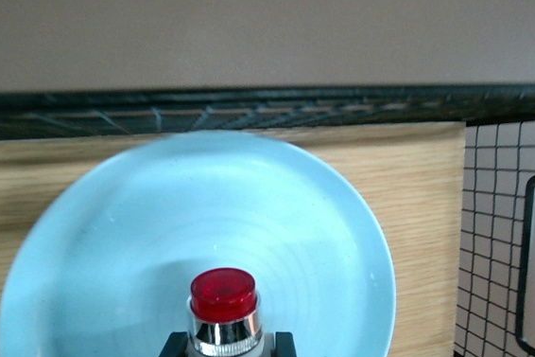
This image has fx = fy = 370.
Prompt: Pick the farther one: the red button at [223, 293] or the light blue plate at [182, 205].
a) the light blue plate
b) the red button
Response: a

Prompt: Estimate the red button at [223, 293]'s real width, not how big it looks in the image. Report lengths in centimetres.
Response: 2.4 centimetres

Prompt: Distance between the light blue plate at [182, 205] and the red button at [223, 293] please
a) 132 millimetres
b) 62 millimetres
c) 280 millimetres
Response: b

